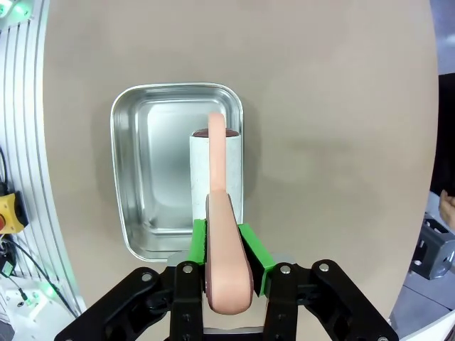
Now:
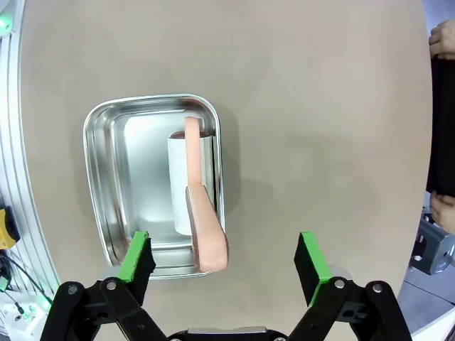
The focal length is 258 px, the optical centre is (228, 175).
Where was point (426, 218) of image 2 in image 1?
[428, 223]
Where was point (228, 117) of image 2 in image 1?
[250, 110]
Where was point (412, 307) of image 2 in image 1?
[410, 311]
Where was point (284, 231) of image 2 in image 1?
[297, 224]
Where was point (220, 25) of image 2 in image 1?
[246, 21]
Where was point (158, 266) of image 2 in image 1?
[174, 252]
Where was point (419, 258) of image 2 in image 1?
[419, 262]
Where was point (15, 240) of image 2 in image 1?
[24, 225]
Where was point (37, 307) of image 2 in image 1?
[41, 293]
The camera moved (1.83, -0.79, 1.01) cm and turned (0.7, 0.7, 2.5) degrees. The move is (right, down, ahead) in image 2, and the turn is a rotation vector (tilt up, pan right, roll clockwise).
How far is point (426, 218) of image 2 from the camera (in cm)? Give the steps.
Match in image 1: (428, 223)
Lens distortion: too large to triangulate
Depth ≈ 119.9 cm
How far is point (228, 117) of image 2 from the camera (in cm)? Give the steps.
Match in image 1: (250, 110)
Lens distortion: small
Without the rotation = (250, 110) rotated by (-0.7, -0.7, -2.5) degrees = (244, 113)
Disparity in x = 244 - 228 = 16 px
Pixels from centre = 244 - 228 = 16 px
Depth = (focal length × move right - pixels from centre × move ahead) / disparity = (258 × 1.83 - 16 × 1.01) / 16 = (472.14 - 16.16) / 16 = 455.98 / 16 = 28.5 cm
